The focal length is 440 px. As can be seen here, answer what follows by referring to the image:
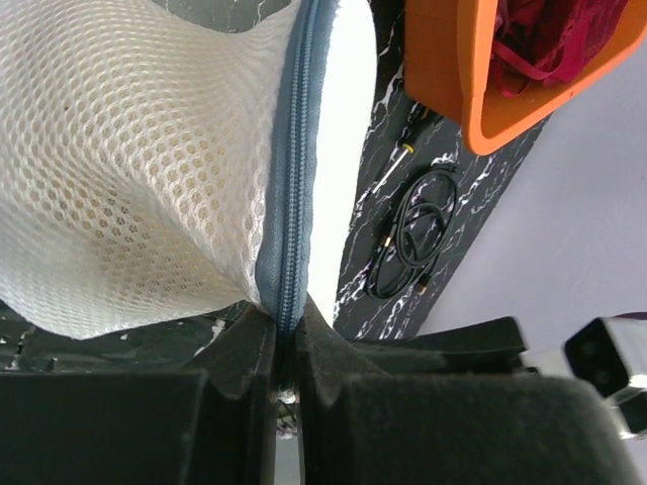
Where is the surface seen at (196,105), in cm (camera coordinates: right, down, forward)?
(-3.5, -3.8, 11.9)

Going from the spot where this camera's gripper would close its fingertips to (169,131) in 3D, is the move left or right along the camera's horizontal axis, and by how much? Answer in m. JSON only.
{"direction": "left", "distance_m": 0.030}

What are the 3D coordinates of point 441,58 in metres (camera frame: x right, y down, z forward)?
(0.101, -0.160, 0.386)

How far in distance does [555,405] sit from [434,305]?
2.684 feet

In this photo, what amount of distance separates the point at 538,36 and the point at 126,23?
357 mm

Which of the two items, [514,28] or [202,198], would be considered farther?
[514,28]

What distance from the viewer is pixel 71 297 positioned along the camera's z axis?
0.469ft

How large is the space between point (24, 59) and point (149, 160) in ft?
0.179

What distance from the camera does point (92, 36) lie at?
12.5 centimetres

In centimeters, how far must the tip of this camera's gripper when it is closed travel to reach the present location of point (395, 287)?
50.5

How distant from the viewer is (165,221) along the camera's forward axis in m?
0.123

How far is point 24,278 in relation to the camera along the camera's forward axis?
13.9 centimetres

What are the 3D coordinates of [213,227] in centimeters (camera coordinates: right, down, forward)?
(-2.9, -0.4, 11.3)

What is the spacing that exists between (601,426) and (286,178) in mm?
83

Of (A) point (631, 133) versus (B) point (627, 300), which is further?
(A) point (631, 133)

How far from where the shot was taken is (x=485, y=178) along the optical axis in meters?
0.693

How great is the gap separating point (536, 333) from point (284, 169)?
2.405 feet

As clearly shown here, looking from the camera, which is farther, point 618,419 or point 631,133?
point 631,133

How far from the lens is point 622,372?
9.49 inches

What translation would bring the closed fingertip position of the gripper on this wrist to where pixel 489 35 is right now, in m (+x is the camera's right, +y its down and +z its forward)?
(0.136, -0.172, 0.183)

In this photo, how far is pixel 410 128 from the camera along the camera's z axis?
0.501m

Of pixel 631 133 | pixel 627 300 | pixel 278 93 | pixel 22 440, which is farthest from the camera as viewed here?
pixel 631 133

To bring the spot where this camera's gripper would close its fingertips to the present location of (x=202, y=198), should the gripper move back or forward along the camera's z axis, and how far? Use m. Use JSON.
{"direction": "back", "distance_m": 0.035}

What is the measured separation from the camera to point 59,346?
1.055 ft

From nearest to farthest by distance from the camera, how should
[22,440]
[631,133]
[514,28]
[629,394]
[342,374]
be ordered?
1. [22,440]
2. [342,374]
3. [629,394]
4. [514,28]
5. [631,133]

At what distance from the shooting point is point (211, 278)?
134mm

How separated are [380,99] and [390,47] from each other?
48 millimetres
